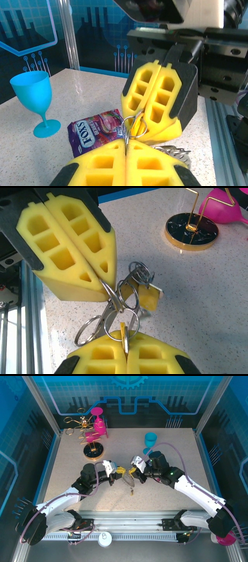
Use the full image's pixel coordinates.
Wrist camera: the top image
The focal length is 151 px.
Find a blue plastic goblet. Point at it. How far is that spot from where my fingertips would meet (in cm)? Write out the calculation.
Where the fingertips would meet: pixel (126, 148), depth ≈ 9.3 cm
Blue plastic goblet: pixel (34, 98), depth ≈ 34.8 cm
Forward = object depth − fingertip depth = 34.8 − 9.3 = 25.5 cm
Right of the fingertips ≈ -21.0 cm
Down from the fingertips ≈ -2.0 cm
Total distance = √(forward² + right² + down²) = √(25.5² + (-21.0)² + (-2.0)²) = 33.1 cm
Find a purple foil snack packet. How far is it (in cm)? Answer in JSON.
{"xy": [93, 131], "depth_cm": 39.4}
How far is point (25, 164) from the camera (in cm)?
34.5
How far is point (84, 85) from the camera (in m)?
0.666
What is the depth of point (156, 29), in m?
0.133
